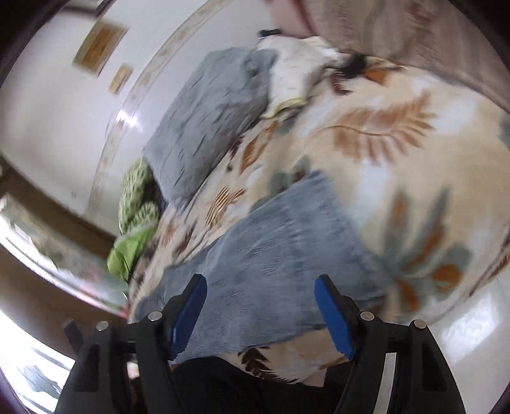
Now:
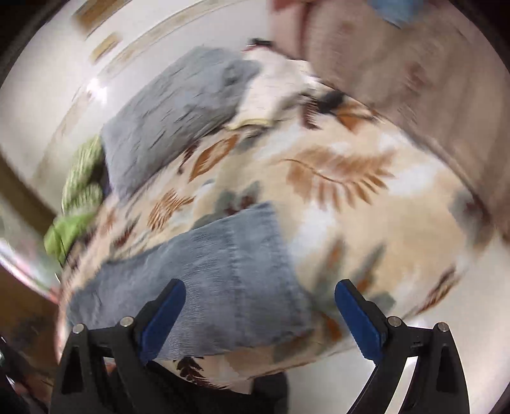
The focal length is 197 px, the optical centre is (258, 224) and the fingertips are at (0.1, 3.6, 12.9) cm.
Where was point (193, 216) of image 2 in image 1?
[247, 203]
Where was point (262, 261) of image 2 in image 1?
[322, 230]
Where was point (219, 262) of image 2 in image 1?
[277, 240]
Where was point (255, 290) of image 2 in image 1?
[317, 260]
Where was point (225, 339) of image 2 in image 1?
[286, 321]
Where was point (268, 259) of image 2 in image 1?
[328, 226]
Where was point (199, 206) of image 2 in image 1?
[251, 193]
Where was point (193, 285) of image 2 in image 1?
[250, 269]
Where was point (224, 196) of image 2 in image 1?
[275, 178]
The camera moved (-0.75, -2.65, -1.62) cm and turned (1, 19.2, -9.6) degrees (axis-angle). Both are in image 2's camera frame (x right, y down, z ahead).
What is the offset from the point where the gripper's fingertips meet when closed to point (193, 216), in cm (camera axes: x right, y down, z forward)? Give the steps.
In image 1: (247, 203)
Lens distortion: small
Without the rotation = (247, 203) rotated by (-1, -19.2, 9.6) degrees = (181, 198)
Disparity in y = 198 - 216 = -18 px
Pixels from centre = 198 - 224 = -26 px
Depth = (focal length · move down - pixels from centre · move ahead) / disparity = (197 · (-2.65) - (-26) · (-1.62)) / (-18) = (-522.05 - 42.12) / (-18) = -564.17 / (-18) = 31.3 cm
Right of the camera ≈ -10.9 cm
Down from the camera ≈ -1.5 cm
Offset = (right, down, depth) - fingertips = (-10.9, -1.5, 31.3) - (0.1, 3.6, 12.9) = (-11.0, -5.1, 18.4) cm
Is that point where the fingertips would close? no
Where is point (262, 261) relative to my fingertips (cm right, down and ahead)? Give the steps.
In image 1: (322, 230)
Lens distortion: small
Without the rotation = (322, 230) rotated by (-1, -19.2, 9.6) degrees = (252, 238)
Disparity in y = 238 - 261 = -23 px
Pixels from centre = 238 - 224 = 14 px
Depth = (focal length · move down - pixels from centre · move ahead) / disparity = (197 · (-2.65) - 14 · (-1.62)) / (-23) = (-522.05 - (-22.68)) / (-23) = -499.37 / (-23) = 21.7 cm
Right of the camera = (x - centre x) · depth / focal length = (262 - 258) · 21.7 / 197 = 0.4 cm
Down from the camera = (y - centre y) · depth / focal length = (261 - 224) · 21.7 / 197 = 4.1 cm
Offset = (right, down, depth) - fingertips = (0.4, 4.1, 21.7) - (0.1, 3.6, 12.9) = (0.3, 0.5, 8.8) cm
Is that point where the fingertips would close? no
